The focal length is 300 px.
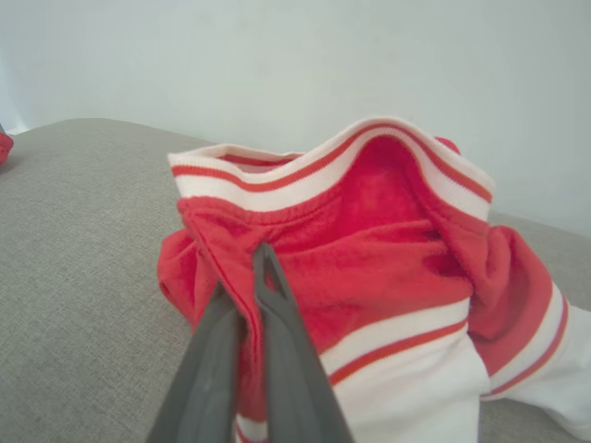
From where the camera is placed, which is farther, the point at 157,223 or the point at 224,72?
the point at 224,72

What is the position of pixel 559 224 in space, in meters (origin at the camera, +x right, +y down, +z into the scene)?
(0.353, 0.004, 0.428)

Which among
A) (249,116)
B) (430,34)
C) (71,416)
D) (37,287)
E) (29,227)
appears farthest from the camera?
(249,116)

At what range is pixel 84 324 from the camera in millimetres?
161

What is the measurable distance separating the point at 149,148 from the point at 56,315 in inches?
9.92

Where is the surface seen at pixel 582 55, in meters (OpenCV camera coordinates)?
(0.304, -0.176, 0.344)

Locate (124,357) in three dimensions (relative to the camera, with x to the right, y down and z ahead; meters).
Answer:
(-0.092, 0.073, 0.147)

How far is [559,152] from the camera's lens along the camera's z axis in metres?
0.393

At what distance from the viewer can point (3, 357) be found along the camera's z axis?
0.143m

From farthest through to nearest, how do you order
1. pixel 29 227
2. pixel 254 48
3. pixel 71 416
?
pixel 254 48 > pixel 29 227 > pixel 71 416

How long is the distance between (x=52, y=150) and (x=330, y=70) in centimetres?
39.3

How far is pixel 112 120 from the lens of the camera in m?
0.474

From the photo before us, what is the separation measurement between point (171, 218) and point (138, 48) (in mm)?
507

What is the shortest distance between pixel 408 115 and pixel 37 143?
1.680ft

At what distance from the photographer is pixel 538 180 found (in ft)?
1.367

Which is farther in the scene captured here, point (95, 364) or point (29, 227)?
point (29, 227)

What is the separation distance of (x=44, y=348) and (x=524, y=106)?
520mm

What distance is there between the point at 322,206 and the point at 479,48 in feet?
1.237

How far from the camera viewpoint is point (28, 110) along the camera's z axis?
0.826 m

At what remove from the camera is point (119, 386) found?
0.136m

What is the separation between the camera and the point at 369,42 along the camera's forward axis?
42.1 cm

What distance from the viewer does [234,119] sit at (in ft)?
1.841

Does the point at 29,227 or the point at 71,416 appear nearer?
the point at 71,416
